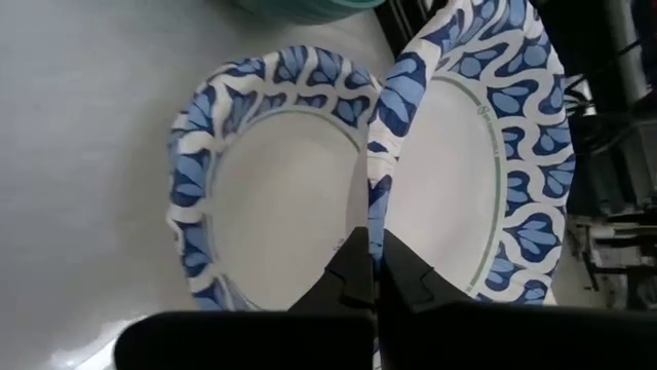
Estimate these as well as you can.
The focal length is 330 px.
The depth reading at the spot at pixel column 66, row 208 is 16.5 centimeters.
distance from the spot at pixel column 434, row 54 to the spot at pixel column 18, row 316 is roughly 20.7 centimeters
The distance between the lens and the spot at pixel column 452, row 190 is 18.3 centimeters.
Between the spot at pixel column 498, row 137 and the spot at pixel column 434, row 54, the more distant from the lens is the spot at pixel column 498, row 137.
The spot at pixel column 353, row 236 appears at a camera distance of 9.7 centimeters.
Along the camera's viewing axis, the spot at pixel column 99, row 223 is 17.2 centimeters out.
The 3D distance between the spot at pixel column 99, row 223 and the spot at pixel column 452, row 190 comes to 19.0 centimeters.
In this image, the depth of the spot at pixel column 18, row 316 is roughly 14.9 centimeters.
